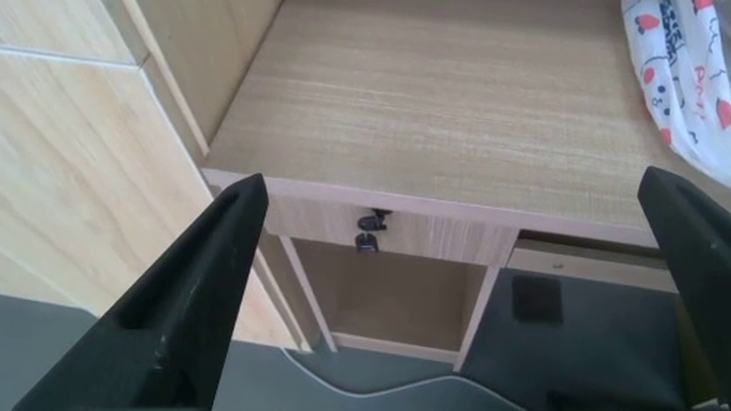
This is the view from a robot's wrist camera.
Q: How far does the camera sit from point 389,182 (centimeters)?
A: The distance from the camera to point 389,182 is 44.4 centimeters.
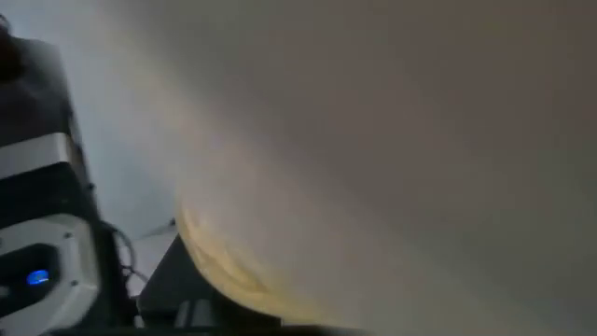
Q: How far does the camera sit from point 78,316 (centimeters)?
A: The distance from the camera to point 78,316 is 34.7 centimeters.
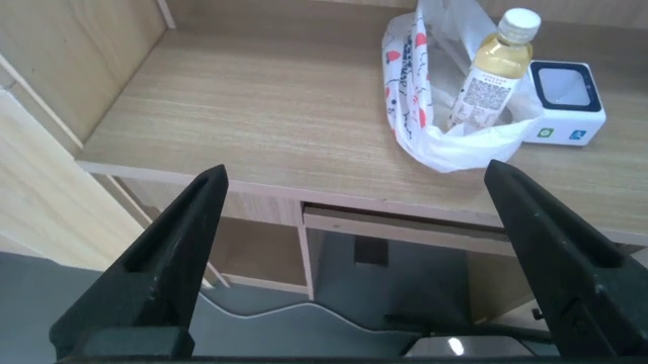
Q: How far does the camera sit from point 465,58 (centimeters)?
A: The distance from the camera to point 465,58 is 52.7 centimeters.
